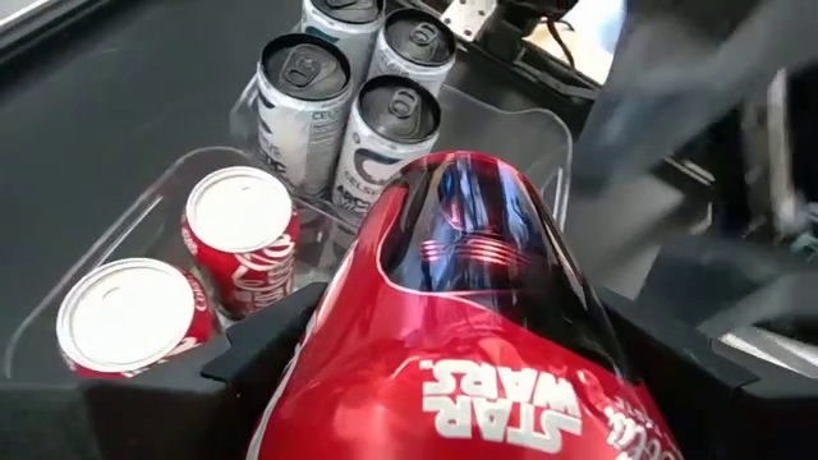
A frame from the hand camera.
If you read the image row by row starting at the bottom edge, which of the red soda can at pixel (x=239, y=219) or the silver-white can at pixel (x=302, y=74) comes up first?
the red soda can
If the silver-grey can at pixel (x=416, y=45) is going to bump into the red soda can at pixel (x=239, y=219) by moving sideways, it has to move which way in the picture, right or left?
left
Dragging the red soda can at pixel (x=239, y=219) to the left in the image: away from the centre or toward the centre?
away from the centre
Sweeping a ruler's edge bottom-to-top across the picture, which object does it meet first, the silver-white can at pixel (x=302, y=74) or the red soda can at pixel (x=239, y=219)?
the red soda can
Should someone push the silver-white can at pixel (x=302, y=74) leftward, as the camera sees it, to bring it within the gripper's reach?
no
